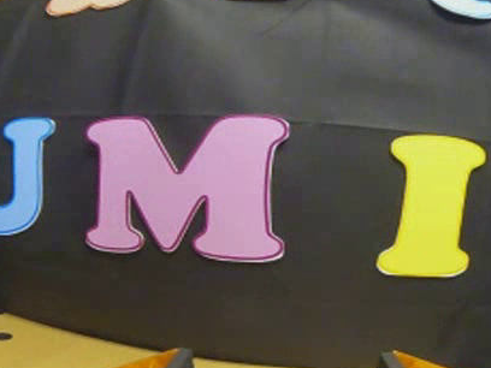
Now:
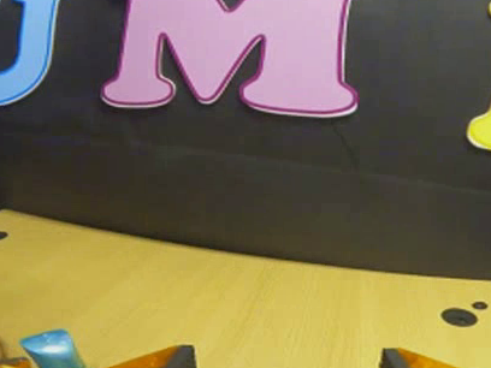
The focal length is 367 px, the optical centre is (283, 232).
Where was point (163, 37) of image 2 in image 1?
[129, 194]
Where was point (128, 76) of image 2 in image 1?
[105, 225]
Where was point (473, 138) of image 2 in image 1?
[383, 268]
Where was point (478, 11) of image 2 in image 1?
[381, 152]
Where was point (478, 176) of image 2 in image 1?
[394, 295]
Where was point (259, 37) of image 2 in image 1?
[203, 198]
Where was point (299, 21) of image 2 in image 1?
[232, 181]
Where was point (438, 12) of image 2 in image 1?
[348, 158]
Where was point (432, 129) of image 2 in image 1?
[350, 261]
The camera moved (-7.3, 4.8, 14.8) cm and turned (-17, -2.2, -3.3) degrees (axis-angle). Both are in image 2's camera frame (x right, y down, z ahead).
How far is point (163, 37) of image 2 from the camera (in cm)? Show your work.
Same point in image 1: (129, 194)
Lens distortion: too large to triangulate
Depth by eye ~ 44.2 cm
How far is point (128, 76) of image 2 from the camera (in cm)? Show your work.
Same point in image 1: (105, 225)
Lens distortion: too large to triangulate
Depth by eye ~ 48.1 cm
